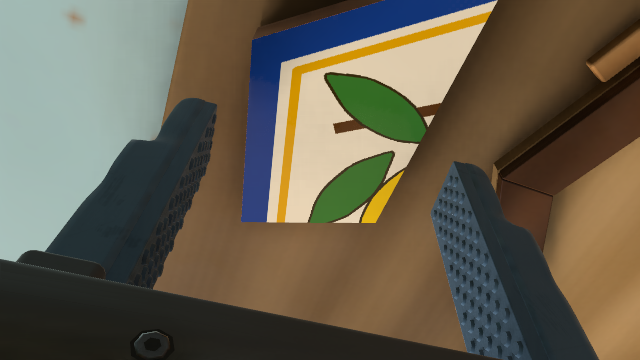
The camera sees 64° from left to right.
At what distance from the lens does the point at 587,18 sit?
15.1cm

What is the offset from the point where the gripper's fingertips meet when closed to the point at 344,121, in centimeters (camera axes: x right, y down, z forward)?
(0.5, -1.2, 0.3)

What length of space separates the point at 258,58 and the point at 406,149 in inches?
2.08

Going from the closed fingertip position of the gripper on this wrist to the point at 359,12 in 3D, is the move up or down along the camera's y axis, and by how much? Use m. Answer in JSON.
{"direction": "up", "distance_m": 0.040}

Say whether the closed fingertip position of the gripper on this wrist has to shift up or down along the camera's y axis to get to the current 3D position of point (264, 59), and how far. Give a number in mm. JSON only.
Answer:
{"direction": "up", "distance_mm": 29}

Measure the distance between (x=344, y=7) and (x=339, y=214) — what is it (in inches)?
2.64

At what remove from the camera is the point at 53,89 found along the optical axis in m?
0.176

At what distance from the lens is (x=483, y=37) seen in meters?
0.154

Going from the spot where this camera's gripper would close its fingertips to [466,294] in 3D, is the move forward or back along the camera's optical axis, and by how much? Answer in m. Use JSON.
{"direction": "back", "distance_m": 0.031}

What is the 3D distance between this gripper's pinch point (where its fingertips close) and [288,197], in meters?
0.025

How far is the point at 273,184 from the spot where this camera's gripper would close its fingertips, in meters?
0.025

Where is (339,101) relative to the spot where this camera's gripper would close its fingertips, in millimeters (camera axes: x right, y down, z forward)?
(3, -18, 0)

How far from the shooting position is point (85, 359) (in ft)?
0.178

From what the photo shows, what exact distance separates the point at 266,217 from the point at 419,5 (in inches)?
3.29

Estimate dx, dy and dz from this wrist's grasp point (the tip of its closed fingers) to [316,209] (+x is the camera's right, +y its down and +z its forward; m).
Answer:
(-0.004, 0.016, 0.020)

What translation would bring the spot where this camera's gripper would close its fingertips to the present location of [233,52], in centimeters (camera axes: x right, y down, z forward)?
(-3.0, -3.4, 0.6)

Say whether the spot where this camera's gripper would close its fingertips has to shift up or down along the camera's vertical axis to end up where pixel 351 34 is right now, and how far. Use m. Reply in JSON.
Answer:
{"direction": "up", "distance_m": 0.035}

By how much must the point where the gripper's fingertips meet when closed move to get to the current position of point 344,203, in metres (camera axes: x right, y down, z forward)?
(0.005, 0.013, 0.019)

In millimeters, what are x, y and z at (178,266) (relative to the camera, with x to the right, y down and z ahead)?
(-56, 35, 205)

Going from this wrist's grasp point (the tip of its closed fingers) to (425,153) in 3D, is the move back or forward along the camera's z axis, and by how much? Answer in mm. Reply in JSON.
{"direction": "forward", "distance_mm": 23}
